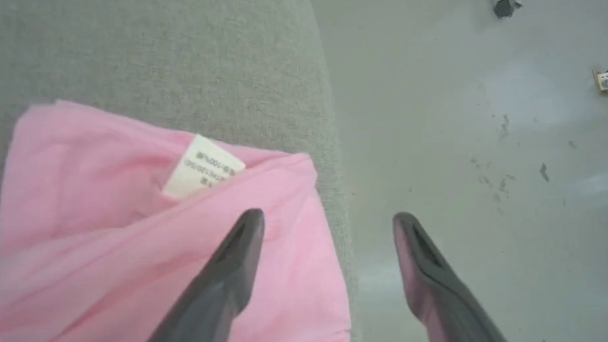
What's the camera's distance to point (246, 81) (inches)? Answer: 7.7 inches
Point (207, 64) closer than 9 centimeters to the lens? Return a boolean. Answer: false
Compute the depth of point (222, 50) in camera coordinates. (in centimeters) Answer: 19.3 centimeters
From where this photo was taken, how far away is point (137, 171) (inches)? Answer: 6.1 inches
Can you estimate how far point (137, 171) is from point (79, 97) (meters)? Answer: 0.040 meters
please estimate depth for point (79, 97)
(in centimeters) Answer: 14.8 centimeters
